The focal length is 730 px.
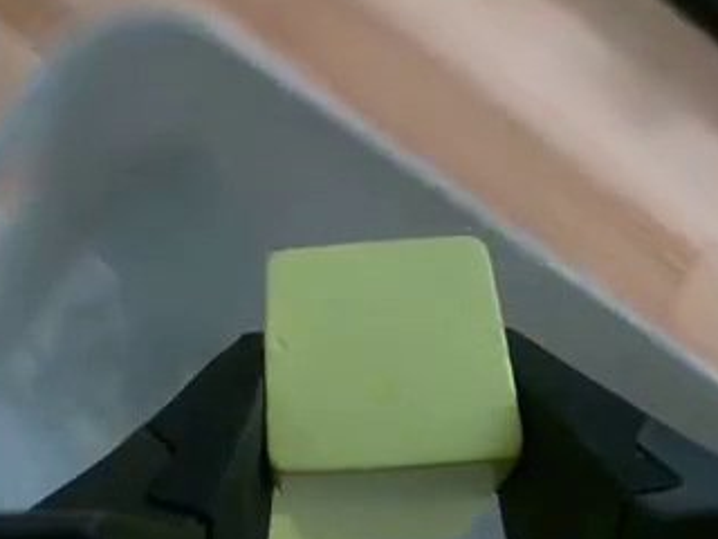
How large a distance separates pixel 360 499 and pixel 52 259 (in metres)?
0.15

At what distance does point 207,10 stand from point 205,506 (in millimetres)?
195

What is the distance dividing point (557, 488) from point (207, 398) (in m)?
0.04

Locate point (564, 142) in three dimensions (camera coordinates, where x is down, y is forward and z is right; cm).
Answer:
(-4.2, 24.2, 6.7)

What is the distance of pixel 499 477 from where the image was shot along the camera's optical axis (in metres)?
0.09

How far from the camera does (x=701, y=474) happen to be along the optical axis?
0.07 m

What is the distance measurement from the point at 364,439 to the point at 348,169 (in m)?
0.09

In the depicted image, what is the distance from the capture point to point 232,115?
0.19 metres

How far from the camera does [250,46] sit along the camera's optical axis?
0.732 ft

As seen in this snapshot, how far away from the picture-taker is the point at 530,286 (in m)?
0.17

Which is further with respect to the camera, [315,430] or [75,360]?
[75,360]

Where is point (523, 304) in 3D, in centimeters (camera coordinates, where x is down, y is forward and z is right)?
(0.8, 18.1, 4.0)

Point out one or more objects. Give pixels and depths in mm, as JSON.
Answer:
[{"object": "lime green block", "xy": [387, 349], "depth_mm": 92}]

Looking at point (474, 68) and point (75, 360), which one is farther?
point (474, 68)

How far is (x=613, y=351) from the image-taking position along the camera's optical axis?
174mm

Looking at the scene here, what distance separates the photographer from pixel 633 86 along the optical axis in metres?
0.25

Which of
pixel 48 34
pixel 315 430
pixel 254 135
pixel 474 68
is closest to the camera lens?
pixel 315 430

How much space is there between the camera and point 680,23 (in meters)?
0.25
